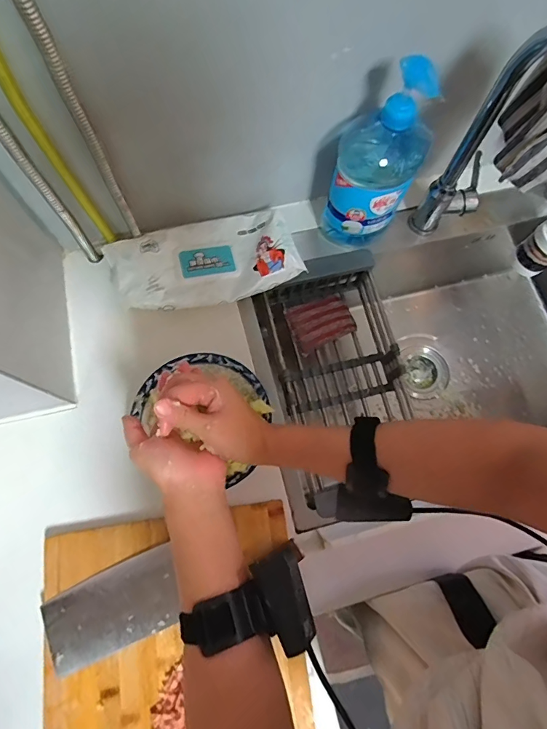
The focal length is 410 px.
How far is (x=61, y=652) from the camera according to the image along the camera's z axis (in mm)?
489

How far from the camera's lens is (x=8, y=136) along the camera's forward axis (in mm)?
428

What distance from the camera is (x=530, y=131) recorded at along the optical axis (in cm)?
38.8

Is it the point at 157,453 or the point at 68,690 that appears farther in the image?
the point at 68,690

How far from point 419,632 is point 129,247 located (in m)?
0.59

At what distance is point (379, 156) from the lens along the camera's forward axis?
21.05 inches

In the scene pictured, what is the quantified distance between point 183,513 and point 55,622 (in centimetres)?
30.6

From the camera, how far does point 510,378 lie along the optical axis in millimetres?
841

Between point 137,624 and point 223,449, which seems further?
point 137,624

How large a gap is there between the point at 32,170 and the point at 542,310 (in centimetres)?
92.5

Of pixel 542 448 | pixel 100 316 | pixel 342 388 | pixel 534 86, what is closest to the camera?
pixel 542 448

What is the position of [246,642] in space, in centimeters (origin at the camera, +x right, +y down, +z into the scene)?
(-2.0, 21.2, 31.4)

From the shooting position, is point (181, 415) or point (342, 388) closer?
point (181, 415)

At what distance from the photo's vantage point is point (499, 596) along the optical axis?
0.39 m

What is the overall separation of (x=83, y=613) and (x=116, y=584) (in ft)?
0.16

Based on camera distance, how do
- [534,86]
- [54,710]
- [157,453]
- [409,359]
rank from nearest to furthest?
[157,453]
[534,86]
[54,710]
[409,359]

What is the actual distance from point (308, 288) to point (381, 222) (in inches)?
6.48

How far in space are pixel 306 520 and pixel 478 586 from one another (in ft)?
0.71

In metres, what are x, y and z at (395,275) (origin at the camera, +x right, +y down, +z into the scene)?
(0.251, -0.183, 0.846)

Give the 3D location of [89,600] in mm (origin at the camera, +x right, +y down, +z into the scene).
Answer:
(-225, 288, 501)

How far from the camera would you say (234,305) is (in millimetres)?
634

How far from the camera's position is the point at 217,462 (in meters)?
0.37

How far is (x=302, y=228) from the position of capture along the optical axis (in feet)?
2.31
